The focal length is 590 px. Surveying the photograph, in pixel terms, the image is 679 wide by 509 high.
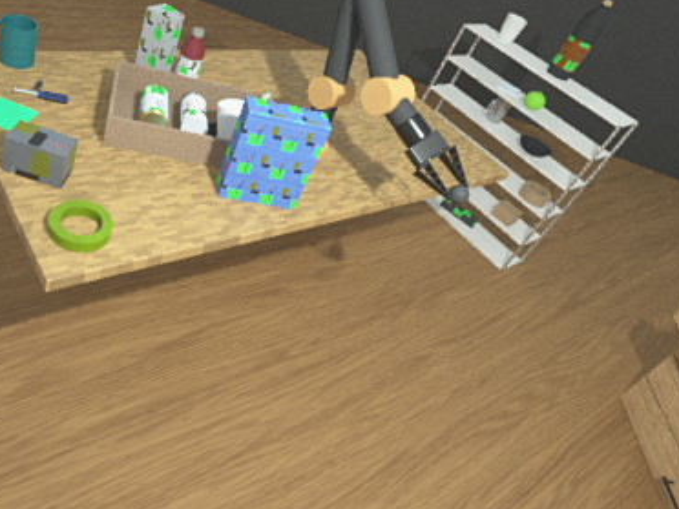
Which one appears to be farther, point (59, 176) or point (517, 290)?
point (517, 290)

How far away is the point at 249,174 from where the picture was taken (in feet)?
4.03

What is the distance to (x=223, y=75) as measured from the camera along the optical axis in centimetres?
165.5

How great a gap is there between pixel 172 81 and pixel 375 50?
0.52 meters

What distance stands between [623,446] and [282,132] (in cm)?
170.5

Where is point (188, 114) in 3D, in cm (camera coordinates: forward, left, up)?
(130.7, 34.6, 32.5)

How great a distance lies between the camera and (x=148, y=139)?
123.6 centimetres

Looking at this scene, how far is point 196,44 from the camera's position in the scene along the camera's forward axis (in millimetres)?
1407

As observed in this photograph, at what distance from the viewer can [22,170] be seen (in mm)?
1047

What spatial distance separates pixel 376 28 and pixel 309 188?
0.40 metres

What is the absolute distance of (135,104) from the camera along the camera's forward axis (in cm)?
137.2

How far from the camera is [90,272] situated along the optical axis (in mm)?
980

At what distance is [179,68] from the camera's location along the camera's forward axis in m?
1.44

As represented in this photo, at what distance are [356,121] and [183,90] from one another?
0.56 meters

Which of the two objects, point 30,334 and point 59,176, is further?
point 30,334

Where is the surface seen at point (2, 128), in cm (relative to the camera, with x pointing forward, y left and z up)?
(112.7, 70.0, 26.0)

